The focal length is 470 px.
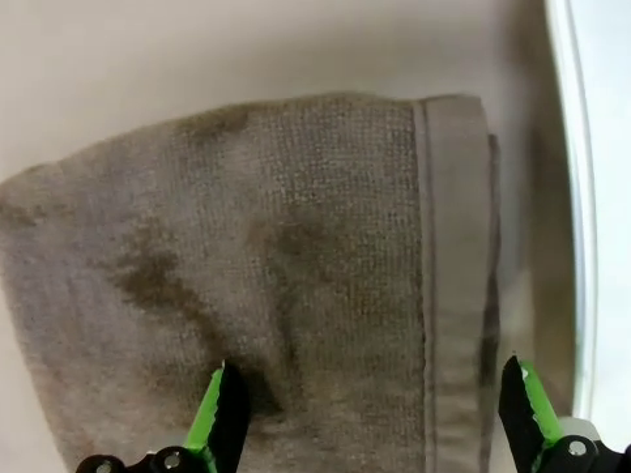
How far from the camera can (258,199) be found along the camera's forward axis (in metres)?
0.134

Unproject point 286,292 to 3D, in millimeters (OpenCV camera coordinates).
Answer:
(-9, 16, 141)

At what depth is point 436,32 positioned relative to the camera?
5.15 inches

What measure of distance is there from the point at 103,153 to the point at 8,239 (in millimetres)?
47

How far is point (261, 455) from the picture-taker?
0.159 m

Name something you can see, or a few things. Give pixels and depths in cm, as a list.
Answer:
- towel [276,276]: 14.0 cm

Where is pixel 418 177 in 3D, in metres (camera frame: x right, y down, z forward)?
(0.027, -0.016, 0.125)

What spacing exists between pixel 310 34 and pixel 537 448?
0.127 meters

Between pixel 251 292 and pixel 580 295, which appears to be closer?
pixel 580 295

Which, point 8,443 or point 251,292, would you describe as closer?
point 251,292

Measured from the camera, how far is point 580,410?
129 millimetres

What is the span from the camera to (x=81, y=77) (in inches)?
5.47

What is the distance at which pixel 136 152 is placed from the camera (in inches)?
5.27

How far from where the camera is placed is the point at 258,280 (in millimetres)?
141

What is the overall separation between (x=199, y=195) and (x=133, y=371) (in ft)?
0.219

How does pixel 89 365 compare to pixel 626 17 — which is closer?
pixel 626 17

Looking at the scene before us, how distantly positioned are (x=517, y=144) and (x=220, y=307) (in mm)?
106

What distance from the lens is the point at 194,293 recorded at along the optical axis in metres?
0.145
